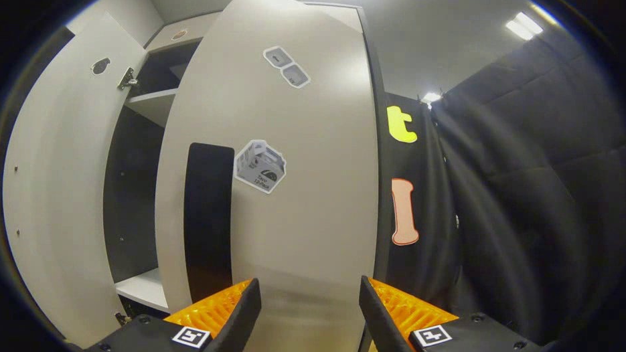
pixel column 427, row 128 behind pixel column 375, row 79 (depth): 76.4 cm.
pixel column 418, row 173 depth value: 91.7 cm.
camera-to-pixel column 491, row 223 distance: 64.1 cm.
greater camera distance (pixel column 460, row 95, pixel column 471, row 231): Pixel column 460, row 95.
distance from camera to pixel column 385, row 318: 8.4 cm.
